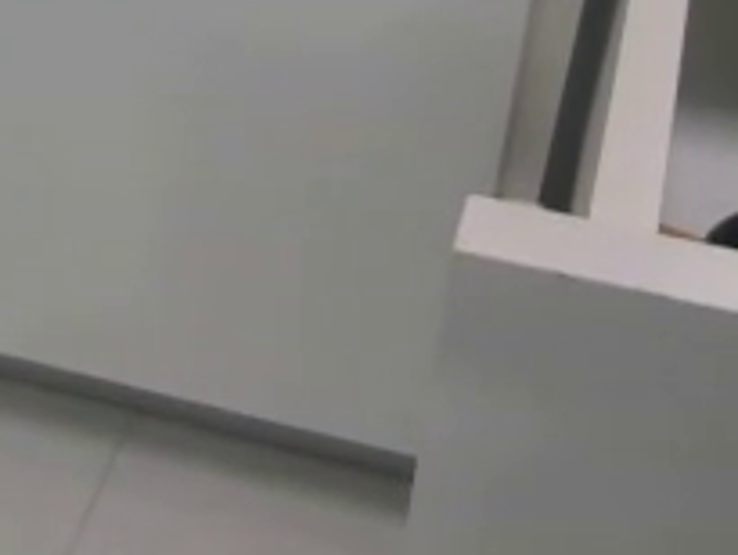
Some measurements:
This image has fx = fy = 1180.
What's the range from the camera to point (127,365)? It's roughly 662 mm from the lens.
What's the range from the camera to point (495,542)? It's roughly 310 mm from the lens.
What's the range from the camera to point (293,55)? It's roughly 475 mm from the lens.
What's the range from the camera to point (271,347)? It's roughly 610 mm from the lens.
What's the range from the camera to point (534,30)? It's roughly 463 mm from the lens.
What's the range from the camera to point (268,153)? It's roughly 518 mm from the lens.
